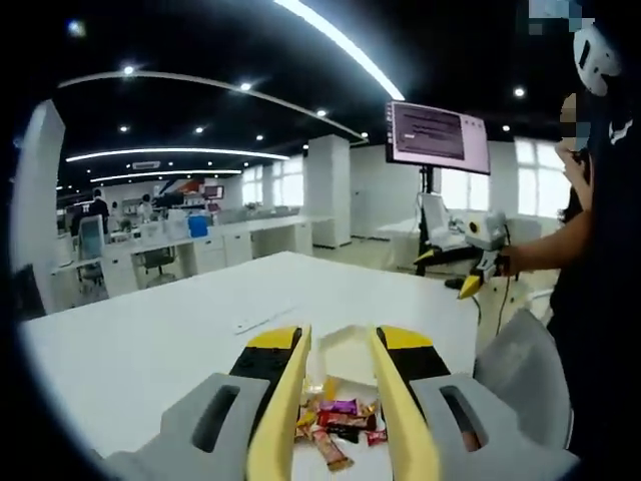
(1) The spot at <237, 229> — depth? Report lengths in feet.
Solution: 8.6
(2) What is the Euclidean distance between the spot at <463, 368> and the spot at <372, 261>? Report lengths in feet.
Solution: 10.8
(3) How far off is the spot at <463, 368> from whoever took this picture? Report lengths in feet.
Solution: 1.1
(4) What is the distance between the camera and the spot at <355, 82>? Report lengths in feet.
Solution: 8.6
